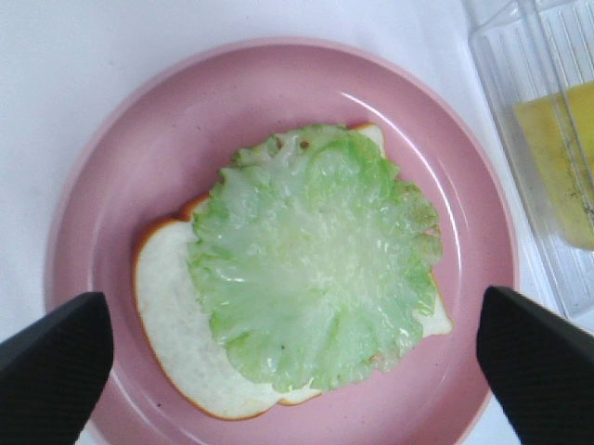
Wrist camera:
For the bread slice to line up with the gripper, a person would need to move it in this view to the right.
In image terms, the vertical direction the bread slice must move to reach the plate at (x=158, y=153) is up.
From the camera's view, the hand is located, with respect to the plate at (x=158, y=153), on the right.
